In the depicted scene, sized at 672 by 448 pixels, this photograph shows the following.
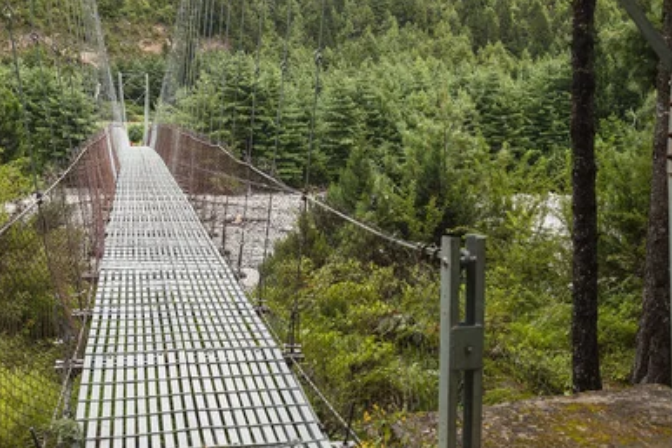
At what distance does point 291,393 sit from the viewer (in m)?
3.19

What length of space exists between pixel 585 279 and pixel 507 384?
1.56 meters

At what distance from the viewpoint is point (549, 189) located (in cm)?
936

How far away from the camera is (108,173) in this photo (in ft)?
35.0

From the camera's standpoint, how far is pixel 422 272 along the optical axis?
6.23m

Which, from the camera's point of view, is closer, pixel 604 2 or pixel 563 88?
pixel 563 88

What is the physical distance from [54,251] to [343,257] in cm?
395

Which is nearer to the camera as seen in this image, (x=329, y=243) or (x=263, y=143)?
(x=329, y=243)

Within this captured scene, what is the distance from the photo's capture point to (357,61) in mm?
35572

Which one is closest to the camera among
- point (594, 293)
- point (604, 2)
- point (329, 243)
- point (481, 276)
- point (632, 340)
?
point (481, 276)

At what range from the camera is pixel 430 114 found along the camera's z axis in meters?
11.8

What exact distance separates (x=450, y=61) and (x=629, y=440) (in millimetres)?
34534

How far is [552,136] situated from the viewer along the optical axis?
20927 mm

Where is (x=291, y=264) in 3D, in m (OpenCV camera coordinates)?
(-0.53, 0.48, 8.04)

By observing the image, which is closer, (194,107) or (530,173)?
(530,173)

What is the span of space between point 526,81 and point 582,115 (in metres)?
19.9

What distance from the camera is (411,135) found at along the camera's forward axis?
9.10 metres

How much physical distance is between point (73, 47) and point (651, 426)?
12.4m

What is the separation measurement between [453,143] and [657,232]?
4780 mm

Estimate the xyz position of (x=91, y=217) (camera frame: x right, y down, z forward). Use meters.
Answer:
(-2.40, -0.07, 6.60)

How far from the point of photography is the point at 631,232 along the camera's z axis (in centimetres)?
640

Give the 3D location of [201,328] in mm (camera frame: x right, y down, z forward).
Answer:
(-851, 660, 4227)

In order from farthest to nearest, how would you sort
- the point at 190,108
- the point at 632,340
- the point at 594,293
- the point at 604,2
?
the point at 604,2 > the point at 190,108 > the point at 632,340 > the point at 594,293
